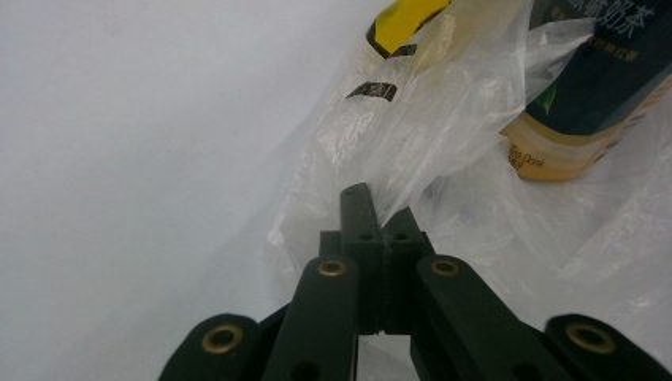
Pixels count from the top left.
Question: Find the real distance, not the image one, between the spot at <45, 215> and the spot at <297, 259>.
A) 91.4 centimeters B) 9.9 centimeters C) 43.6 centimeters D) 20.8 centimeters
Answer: B

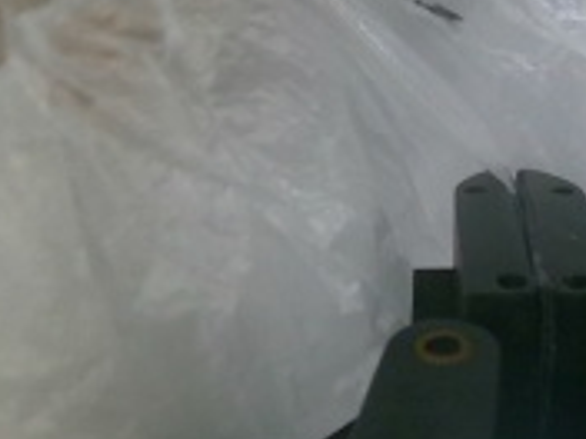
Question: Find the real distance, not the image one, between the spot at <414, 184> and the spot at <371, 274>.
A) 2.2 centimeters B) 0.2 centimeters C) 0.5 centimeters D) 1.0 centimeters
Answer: A

